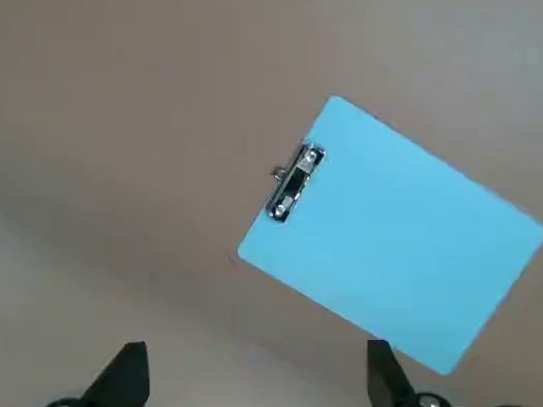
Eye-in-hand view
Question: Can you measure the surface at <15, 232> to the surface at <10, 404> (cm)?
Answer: ~22 centimeters

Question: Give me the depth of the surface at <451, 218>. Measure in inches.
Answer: ~18 inches

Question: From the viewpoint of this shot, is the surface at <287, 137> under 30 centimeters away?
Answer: no

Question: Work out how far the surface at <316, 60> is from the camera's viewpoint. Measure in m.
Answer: ~0.44 meters

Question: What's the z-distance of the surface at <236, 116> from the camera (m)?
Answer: ~0.46 meters

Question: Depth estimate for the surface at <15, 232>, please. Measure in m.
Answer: ~0.48 meters

